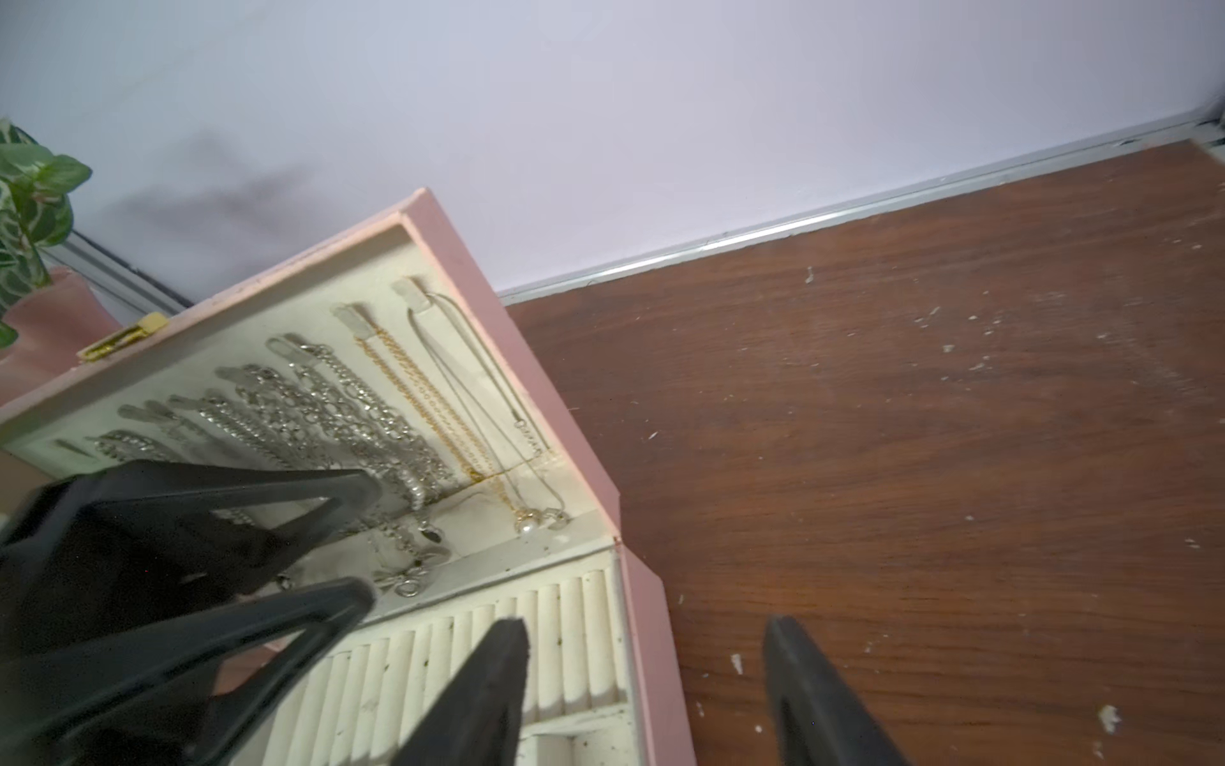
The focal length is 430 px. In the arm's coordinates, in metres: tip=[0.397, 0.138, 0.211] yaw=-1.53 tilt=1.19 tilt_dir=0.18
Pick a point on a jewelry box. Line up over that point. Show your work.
Jewelry box: at (359, 360)
Where the gripper would land: (744, 717)
Error right in the picture ≈ -0.116 m
Error up in the picture ≈ 0.099 m
Picture right, in the arm's axes = (cos(yaw), sin(yaw)) = (cos(-1.53), sin(-1.53)) = (0.041, -0.999)
Picture up, in the arm's axes = (-sin(yaw), cos(yaw)) = (0.999, 0.041)
Move = error right × picture right + error up × picture up = -0.116 × (0.041, -0.999) + 0.099 × (0.999, 0.041) = (0.094, 0.120) m
Target = tip + move = (0.397, 0.138) + (0.094, 0.120) = (0.491, 0.258) m
Length of the move = √(0.094² + 0.120²) = 0.152 m
Lined up to begin with (within 0.02 m)? 0.152 ≥ 0.02, so no
